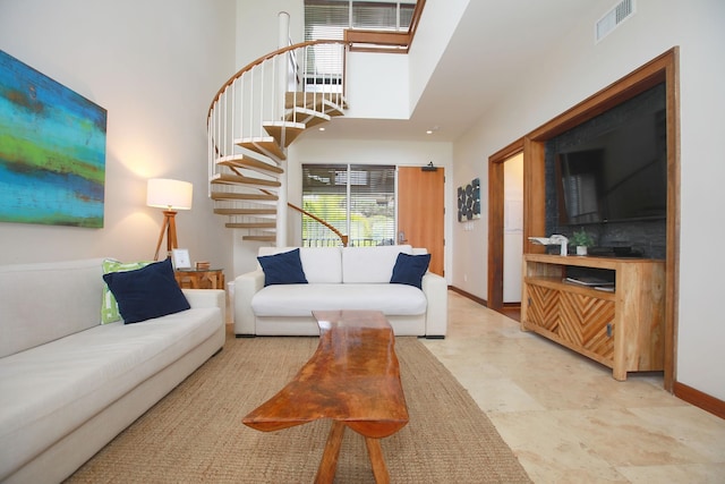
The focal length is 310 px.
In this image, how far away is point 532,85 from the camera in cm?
323

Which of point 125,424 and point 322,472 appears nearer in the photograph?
point 322,472

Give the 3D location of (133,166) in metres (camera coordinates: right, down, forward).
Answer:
(-2.06, -0.68, 2.76)

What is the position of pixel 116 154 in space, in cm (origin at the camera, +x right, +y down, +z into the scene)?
(-205, -73, 256)

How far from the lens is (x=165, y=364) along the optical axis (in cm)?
157

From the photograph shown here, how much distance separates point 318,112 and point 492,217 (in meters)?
2.68

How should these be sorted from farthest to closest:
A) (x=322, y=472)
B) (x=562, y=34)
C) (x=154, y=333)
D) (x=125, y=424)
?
(x=562, y=34) → (x=154, y=333) → (x=125, y=424) → (x=322, y=472)

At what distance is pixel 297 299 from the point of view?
2656mm

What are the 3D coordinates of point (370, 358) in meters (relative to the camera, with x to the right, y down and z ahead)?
(0.04, 0.49, 1.30)

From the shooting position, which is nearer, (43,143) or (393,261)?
(43,143)

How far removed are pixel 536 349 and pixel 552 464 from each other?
1516 mm

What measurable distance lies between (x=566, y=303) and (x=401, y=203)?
359 centimetres

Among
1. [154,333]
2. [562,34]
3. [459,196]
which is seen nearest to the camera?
[154,333]

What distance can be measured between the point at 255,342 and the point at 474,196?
361 centimetres

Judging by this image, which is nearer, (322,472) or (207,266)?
(322,472)

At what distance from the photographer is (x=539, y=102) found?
123 inches

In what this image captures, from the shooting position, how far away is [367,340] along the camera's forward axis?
157cm

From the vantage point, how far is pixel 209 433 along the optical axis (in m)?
1.38

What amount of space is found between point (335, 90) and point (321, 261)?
2.63 meters

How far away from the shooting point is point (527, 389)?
1.86 metres

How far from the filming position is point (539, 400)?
173 cm

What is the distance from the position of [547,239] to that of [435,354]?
4.87 ft

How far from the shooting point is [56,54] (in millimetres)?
2010
